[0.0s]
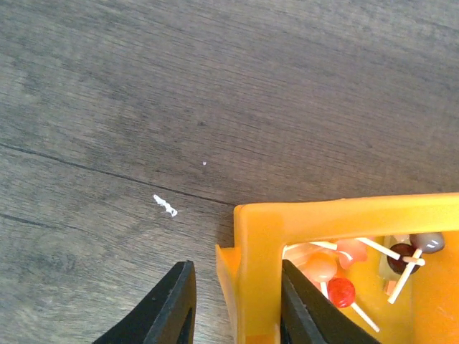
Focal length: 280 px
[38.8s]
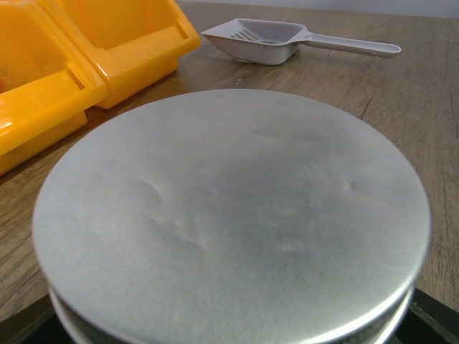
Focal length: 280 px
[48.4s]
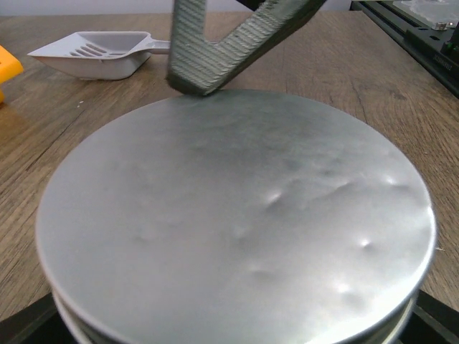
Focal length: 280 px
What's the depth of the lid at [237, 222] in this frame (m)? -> 0.055 metres
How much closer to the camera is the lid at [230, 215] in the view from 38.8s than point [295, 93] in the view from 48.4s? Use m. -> 0.187 metres
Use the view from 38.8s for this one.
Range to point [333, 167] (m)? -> 0.060 metres
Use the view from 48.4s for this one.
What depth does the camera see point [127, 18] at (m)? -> 0.474 metres
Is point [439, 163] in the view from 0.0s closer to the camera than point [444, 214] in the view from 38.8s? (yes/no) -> no
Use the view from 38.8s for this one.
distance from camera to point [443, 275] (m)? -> 0.113 metres
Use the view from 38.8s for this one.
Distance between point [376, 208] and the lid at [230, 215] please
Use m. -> 0.027 metres
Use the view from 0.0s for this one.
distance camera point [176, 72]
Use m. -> 0.144 metres
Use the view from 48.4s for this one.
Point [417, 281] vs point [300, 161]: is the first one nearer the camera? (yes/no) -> yes
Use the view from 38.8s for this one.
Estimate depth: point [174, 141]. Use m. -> 0.070 metres
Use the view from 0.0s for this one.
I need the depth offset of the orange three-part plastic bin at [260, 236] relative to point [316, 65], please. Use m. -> -0.083 metres
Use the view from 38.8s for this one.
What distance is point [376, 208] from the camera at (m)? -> 0.051 metres
